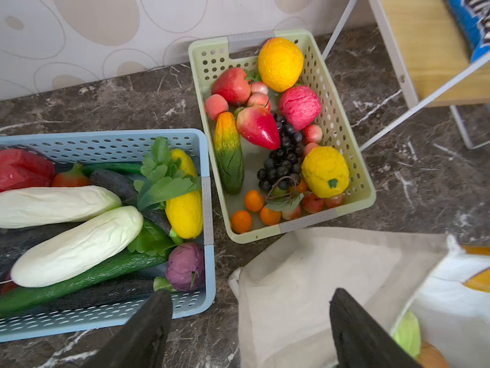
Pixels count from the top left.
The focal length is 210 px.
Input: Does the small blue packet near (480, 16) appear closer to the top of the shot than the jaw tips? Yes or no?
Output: Yes
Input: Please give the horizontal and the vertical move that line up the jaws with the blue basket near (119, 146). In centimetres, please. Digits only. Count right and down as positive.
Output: (-18.3, -0.2)
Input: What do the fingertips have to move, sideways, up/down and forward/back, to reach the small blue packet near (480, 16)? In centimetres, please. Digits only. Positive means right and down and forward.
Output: (28.5, -14.7, 24.4)
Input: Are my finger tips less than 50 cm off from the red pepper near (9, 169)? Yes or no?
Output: Yes
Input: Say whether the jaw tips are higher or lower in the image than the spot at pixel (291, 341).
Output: Higher
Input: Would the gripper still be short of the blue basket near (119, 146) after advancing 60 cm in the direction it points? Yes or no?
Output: No
